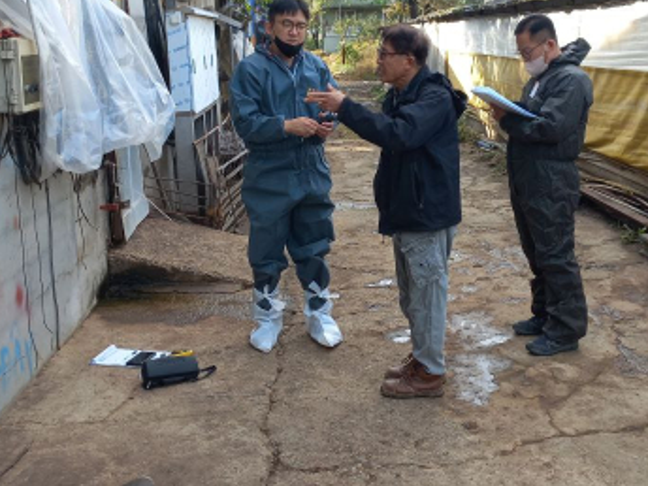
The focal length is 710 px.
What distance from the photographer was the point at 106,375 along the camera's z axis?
12.9 ft

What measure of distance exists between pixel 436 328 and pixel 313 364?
88 cm

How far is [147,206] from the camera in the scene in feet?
19.6

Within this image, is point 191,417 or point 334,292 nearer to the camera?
point 191,417

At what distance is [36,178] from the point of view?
3.69m

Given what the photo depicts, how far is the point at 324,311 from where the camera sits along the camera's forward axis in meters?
4.30

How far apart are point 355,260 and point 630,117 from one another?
3.13m

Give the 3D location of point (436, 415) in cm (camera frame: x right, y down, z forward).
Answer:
(53, 80, 339)

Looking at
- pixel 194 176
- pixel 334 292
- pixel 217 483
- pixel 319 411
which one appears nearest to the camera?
pixel 217 483

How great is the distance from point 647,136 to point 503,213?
163 cm

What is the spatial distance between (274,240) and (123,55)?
1301mm

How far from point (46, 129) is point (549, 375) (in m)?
2.78

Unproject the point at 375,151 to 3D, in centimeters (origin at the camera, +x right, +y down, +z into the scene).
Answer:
(89, -157, 1190)

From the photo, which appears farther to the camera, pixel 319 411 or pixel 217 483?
pixel 319 411

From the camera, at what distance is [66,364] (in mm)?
4051

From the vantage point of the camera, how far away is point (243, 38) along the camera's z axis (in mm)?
12405

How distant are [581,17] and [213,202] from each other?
15.1ft

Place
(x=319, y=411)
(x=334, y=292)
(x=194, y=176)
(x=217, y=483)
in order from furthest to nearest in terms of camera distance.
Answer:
(x=194, y=176) → (x=334, y=292) → (x=319, y=411) → (x=217, y=483)

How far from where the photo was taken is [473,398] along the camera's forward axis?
3.53 metres

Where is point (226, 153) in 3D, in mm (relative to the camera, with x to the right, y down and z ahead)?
(-1067, -1005, 7866)

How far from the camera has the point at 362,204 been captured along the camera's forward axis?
8.03m

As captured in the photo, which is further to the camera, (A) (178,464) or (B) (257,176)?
(B) (257,176)

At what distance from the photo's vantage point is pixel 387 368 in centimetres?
391
